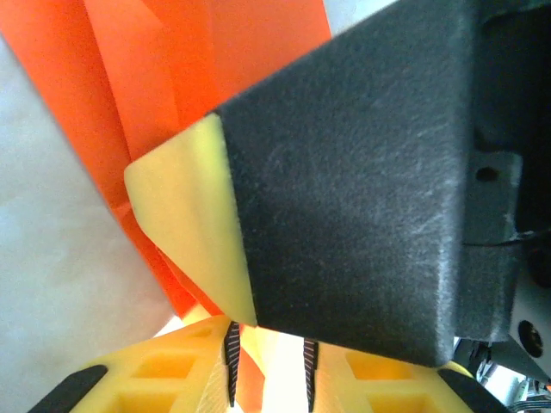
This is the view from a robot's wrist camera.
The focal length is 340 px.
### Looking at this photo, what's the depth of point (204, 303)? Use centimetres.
10.5 centimetres or so.

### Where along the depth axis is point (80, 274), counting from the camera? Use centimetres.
About 8.1 centimetres from the camera.

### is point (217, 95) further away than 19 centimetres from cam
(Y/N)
N

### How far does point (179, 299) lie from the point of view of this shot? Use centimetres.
I'd say 10.1 centimetres.

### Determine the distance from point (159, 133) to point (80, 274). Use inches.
Looks like 1.6 inches.

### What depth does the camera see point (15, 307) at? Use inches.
Roughly 2.9 inches from the viewpoint.

